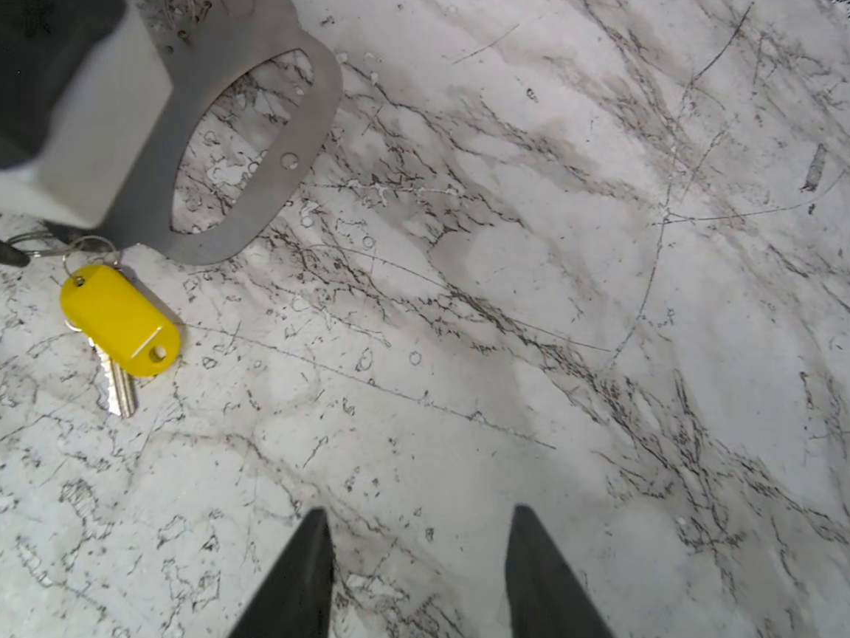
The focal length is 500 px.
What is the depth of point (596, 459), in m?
0.230
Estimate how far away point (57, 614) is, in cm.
16.4
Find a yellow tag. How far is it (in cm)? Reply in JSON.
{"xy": [118, 318], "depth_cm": 18.6}
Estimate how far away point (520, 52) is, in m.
0.286
